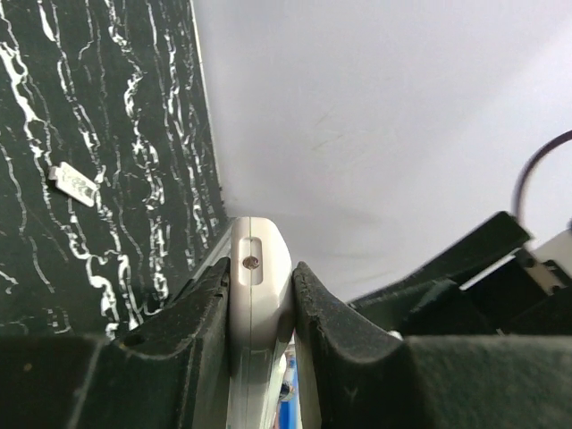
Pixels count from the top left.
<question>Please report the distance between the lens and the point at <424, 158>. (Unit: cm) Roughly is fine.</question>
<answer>72 centimetres</answer>
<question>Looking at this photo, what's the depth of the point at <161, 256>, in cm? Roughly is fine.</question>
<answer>50 centimetres</answer>
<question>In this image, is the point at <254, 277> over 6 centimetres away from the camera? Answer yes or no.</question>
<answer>yes</answer>
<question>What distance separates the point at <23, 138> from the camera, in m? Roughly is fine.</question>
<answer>0.29 metres</answer>
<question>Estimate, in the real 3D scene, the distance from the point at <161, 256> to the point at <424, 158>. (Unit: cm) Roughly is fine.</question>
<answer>49 centimetres</answer>
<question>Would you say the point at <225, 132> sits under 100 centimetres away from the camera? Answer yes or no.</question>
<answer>yes</answer>
